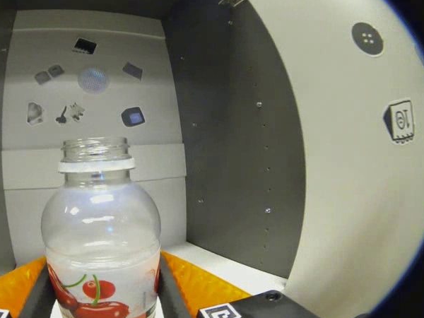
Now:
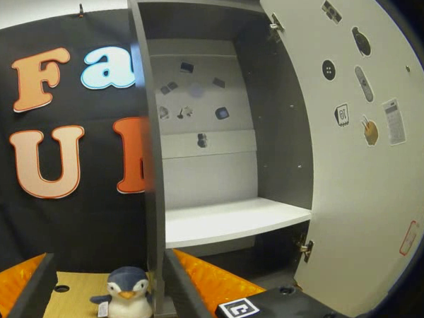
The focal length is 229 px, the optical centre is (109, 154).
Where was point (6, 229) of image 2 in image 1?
out of view
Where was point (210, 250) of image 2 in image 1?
hidden
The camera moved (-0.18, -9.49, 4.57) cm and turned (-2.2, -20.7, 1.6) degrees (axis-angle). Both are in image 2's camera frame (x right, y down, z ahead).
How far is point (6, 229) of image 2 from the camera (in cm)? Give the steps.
Match in image 1: out of view, so can't triangulate
Depth ~ 89.8 cm
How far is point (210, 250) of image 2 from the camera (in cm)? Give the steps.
Match in image 1: hidden, so can't triangulate
Depth ~ 60.0 cm
